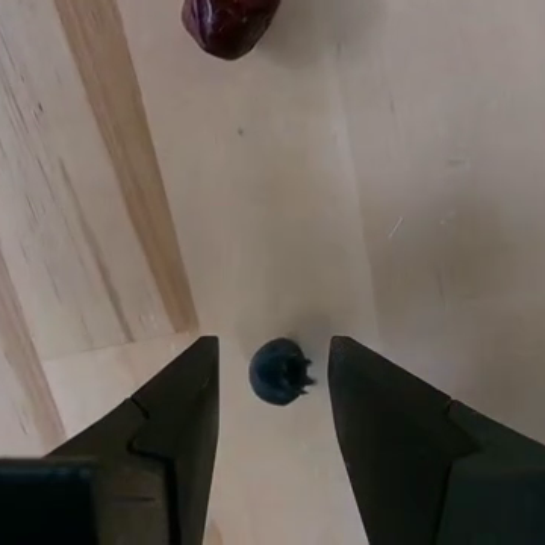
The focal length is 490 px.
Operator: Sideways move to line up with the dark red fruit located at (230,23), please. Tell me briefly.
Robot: Approximately 11 mm to the left.
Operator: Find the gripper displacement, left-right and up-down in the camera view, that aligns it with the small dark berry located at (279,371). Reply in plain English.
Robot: 0 mm to the left and 6 mm down, then it's aligned.
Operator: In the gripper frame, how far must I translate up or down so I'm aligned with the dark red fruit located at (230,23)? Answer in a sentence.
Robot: Move 69 mm up.
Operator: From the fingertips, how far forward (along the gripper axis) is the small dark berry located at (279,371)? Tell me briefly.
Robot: Approx. 6 mm.
